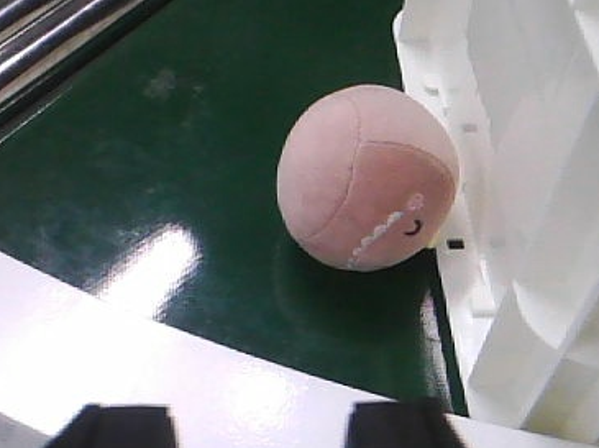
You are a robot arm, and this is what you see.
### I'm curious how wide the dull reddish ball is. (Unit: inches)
3.0

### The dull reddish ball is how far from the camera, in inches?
12.9

